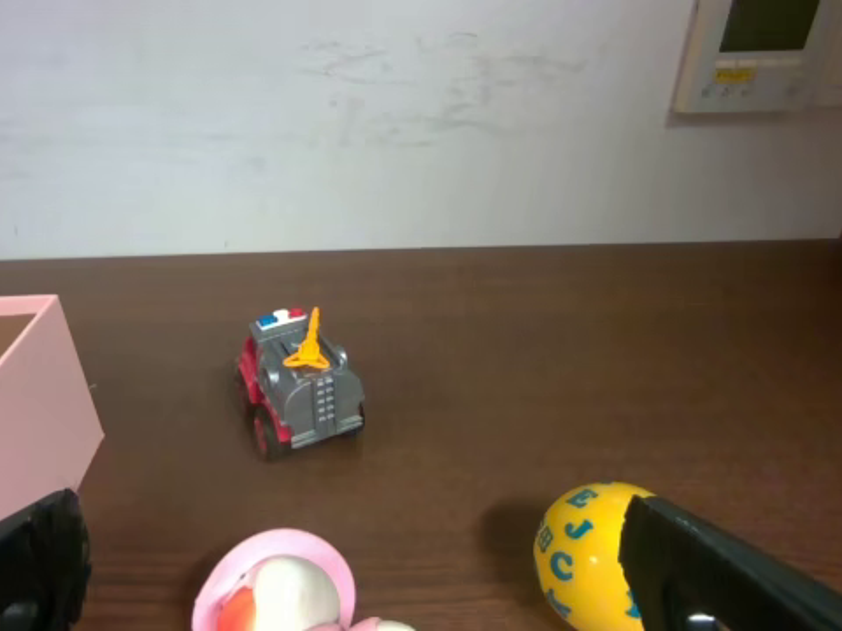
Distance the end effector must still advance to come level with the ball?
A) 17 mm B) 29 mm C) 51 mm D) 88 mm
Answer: D)
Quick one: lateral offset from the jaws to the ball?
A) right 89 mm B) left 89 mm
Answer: A)
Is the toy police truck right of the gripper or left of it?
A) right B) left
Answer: B)
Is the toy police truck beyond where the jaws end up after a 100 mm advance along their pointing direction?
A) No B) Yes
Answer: B)
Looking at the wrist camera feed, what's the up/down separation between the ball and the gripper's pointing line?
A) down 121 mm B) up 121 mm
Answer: A)
